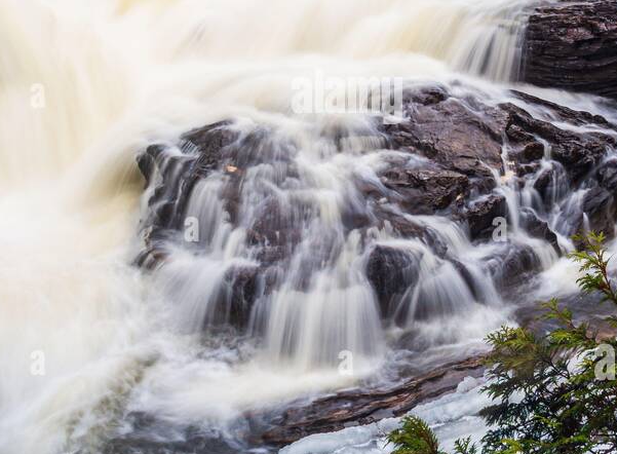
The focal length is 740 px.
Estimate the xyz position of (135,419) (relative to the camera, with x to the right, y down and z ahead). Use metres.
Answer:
(-1.38, 1.52, 6.25)

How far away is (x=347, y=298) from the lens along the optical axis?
22.4 feet

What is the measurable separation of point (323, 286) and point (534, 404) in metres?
3.60

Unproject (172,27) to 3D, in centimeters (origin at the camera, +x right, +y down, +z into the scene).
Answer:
(-193, -286, 1041)

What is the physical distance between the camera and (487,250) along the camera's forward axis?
7.20 meters

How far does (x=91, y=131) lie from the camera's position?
31.0ft

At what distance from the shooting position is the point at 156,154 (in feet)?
27.1

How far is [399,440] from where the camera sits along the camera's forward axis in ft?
10.6

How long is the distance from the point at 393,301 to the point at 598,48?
13.7 feet

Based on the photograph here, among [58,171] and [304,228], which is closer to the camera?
[304,228]

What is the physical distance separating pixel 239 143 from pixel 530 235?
3.21 m

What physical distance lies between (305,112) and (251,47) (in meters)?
2.12

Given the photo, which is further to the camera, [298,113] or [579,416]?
[298,113]

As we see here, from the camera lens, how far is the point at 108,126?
9.44 m

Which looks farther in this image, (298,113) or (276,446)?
(298,113)

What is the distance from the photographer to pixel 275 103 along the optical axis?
28.6 feet

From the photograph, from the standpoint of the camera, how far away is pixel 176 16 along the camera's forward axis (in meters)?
10.5

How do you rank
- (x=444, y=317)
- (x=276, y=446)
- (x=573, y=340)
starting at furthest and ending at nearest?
(x=444, y=317), (x=276, y=446), (x=573, y=340)

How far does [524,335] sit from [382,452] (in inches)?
89.0

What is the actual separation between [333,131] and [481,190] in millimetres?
1757

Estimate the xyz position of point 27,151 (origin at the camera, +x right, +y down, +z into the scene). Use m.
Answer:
(-3.48, -0.96, 9.34)

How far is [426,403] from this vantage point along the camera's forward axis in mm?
5778

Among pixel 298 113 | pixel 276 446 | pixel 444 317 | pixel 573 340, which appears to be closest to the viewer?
pixel 573 340
